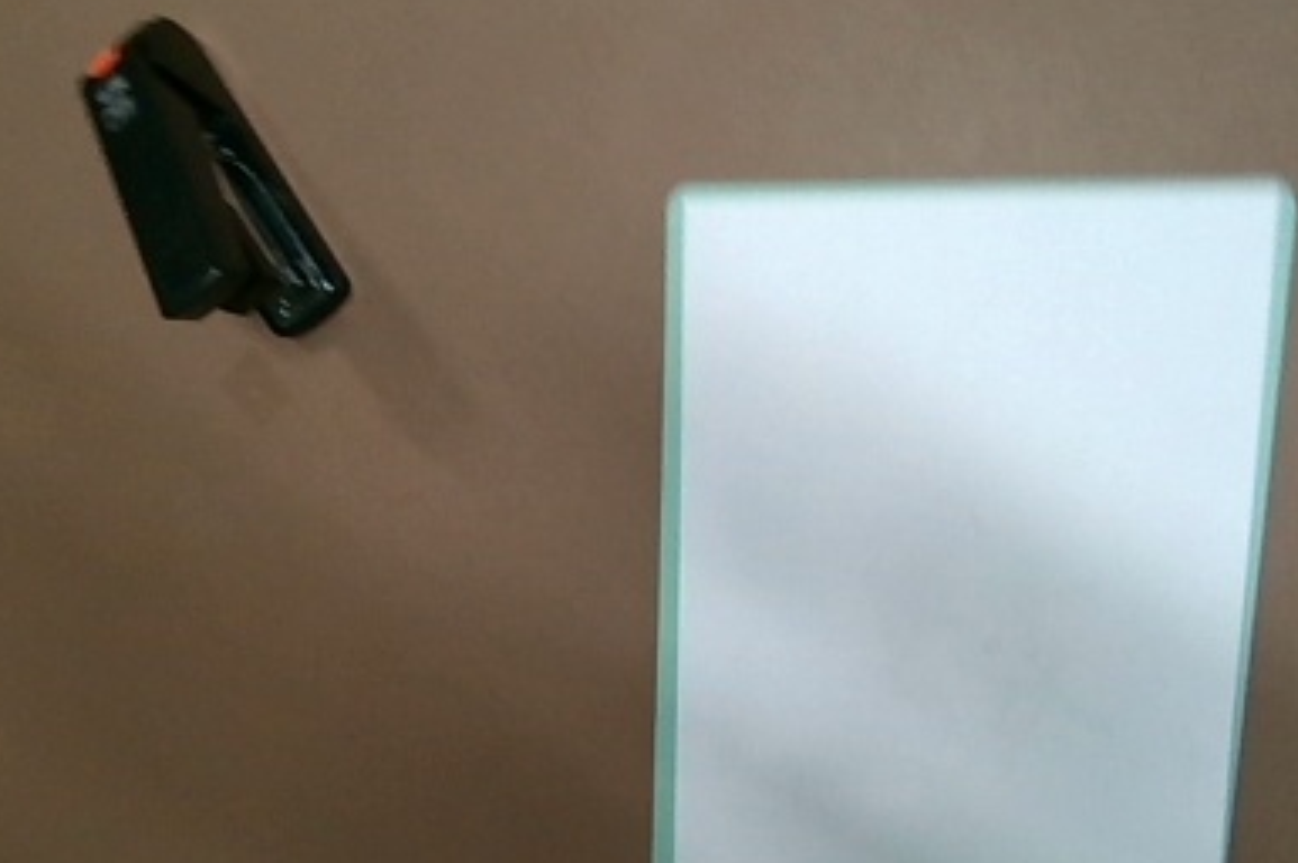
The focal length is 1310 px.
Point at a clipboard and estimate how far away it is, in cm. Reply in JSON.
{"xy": [972, 406], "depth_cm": 48.5}
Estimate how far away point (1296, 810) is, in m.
0.478
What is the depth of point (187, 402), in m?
0.576
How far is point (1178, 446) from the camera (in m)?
0.467
